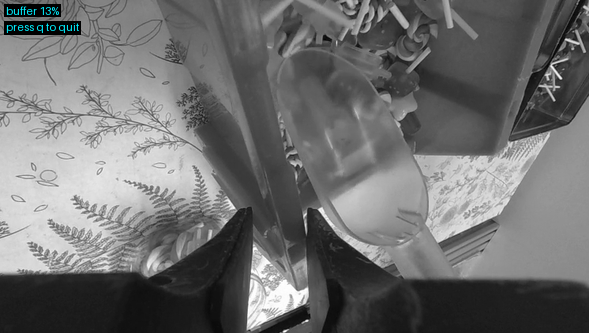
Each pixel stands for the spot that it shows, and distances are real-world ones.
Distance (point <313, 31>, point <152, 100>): 9.6 cm
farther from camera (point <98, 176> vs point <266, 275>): point <266, 275>
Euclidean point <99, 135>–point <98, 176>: 2.6 cm
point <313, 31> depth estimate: 18.1 cm
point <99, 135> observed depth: 18.2 cm
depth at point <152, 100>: 18.8 cm
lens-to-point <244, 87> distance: 9.1 cm
